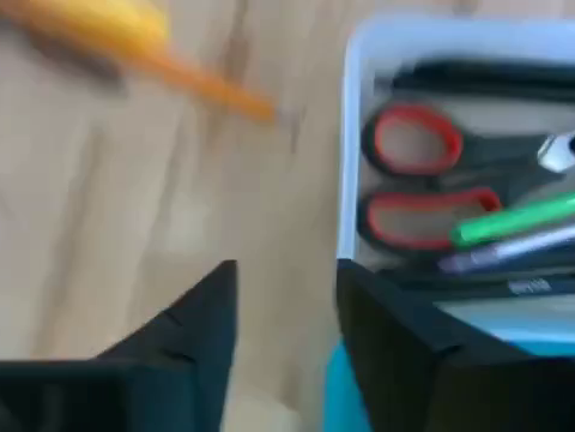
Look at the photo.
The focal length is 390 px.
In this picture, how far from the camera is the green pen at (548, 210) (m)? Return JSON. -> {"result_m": 0.189}
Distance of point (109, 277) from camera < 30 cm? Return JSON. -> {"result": true}
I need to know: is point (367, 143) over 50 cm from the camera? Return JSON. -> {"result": false}
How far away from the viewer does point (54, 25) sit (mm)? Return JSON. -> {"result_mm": 186}
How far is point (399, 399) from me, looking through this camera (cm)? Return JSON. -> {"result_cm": 7.3}
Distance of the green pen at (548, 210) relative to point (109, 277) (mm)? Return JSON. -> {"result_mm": 210}
